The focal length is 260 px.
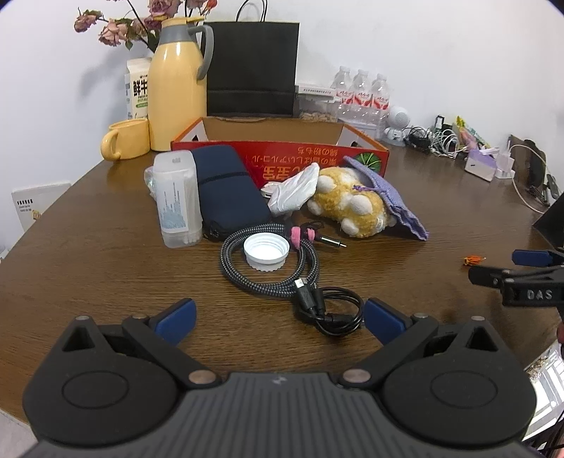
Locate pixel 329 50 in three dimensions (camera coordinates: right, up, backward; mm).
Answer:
(150, 567, -656)

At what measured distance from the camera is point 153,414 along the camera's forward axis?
42 mm

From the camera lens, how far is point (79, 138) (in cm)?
68.5

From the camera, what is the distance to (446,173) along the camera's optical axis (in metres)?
0.588

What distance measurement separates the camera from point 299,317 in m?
0.192

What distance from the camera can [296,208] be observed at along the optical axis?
266mm

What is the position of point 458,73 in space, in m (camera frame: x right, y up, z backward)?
(0.679, 0.620, -0.690)

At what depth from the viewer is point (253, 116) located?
2.131 ft

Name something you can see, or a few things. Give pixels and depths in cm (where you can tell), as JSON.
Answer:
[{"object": "clear plastic container", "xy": [178, 203]}, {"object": "coiled braided cable", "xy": [264, 288]}, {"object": "yellow plush toy", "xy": [353, 204], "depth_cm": 26.5}, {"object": "crumpled white bag", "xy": [294, 190], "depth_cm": 28.3}, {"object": "open red cardboard box", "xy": [282, 155], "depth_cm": 36.1}, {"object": "wooden table", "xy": [88, 268], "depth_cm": 21.5}]

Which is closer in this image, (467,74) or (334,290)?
(334,290)

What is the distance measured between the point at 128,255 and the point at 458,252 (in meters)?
0.388

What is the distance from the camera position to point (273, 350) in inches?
6.70

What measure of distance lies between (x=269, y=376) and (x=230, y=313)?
0.141 meters

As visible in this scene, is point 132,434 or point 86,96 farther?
point 86,96

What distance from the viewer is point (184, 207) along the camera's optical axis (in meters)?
0.234

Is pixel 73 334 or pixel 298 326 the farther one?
pixel 298 326

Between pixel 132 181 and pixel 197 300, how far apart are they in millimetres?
302

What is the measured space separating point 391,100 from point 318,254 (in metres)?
0.770
